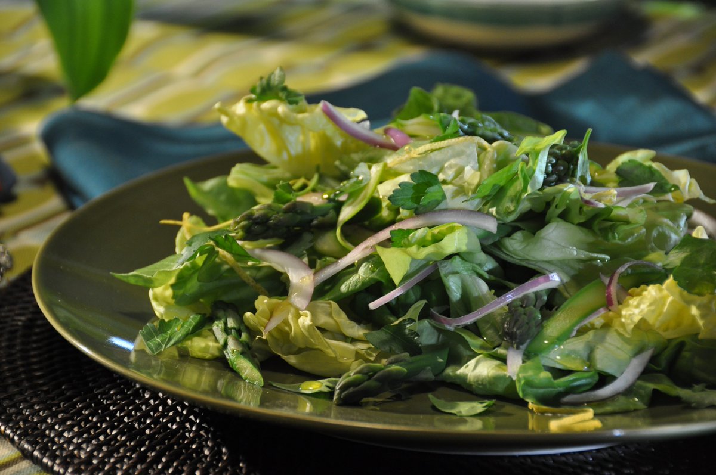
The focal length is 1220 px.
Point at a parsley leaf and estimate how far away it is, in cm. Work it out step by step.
Pixel: (170, 332)
Opposite edges: (144, 341), (205, 319)
Span in pixels = √((205 − 144)² + (341 − 319)²) = 65 px
Real span ≈ 2.1 cm
Distance from the camera = focal length × real span ÷ span in pixels = 1220 × 2.1 ÷ 65 = 39.4 cm
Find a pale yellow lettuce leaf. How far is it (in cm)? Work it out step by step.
Pixel: (293, 134)
Opposite edges: (217, 110), (364, 149)
Span in pixels = √((364 − 217)² + (149 − 110)²) = 152 px
Real span ≈ 5.8 cm
Distance from the camera = focal length × real span ÷ span in pixels = 1220 × 5.8 ÷ 152 = 46.6 cm
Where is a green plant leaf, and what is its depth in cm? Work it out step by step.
Pixel: (461, 406)
Opposite edges: (432, 404), (491, 406)
Span in pixels = √((491 − 432)² + (406 − 404)²) = 59 px
Real span ≈ 1.8 cm
Distance from the camera = focal length × real span ÷ span in pixels = 1220 × 1.8 ÷ 59 = 37.2 cm
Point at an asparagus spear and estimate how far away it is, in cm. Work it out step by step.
Pixel: (387, 375)
Opposite edges: (333, 394), (446, 357)
Span in pixels = √((446 − 333)² + (394 − 357)²) = 119 px
Real span ≈ 3.6 cm
Distance from the camera = focal length × real span ÷ span in pixels = 1220 × 3.6 ÷ 119 = 36.9 cm
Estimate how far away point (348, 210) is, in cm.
43.0
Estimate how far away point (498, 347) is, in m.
0.391
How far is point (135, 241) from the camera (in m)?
0.477
